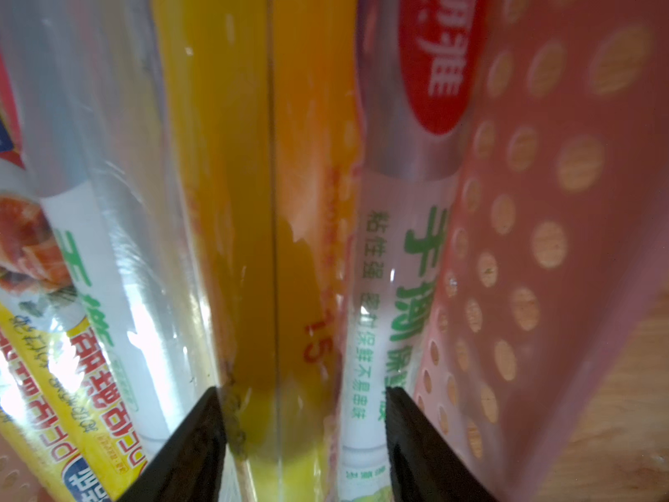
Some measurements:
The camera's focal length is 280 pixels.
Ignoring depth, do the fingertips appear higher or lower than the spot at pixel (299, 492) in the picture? Higher
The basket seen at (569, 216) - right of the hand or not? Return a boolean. True
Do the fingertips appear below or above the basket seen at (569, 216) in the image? Below
